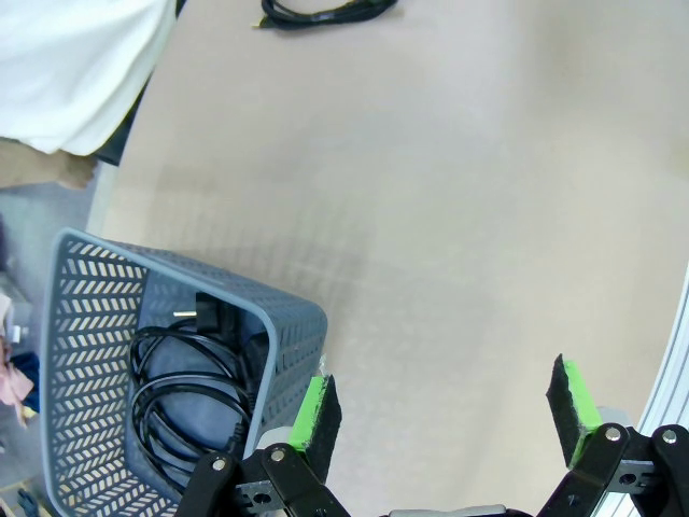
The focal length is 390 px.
Figure out whether point [495, 433] or point [60, 205] is nearer the camera.
point [495, 433]
Farther one, point [230, 393] or point [655, 250]?
point [230, 393]
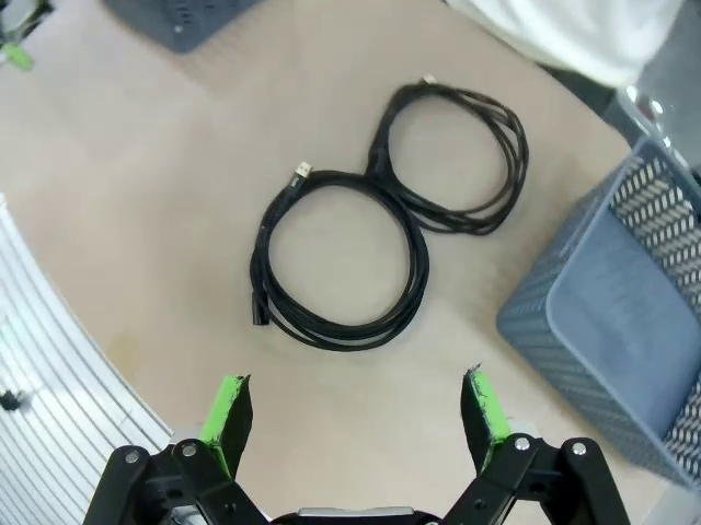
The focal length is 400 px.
Figure out whether point [652, 448] or point [200, 178] is nearer the camera.
point [652, 448]
Farther one, point [294, 439] or point [113, 115]?
point [113, 115]
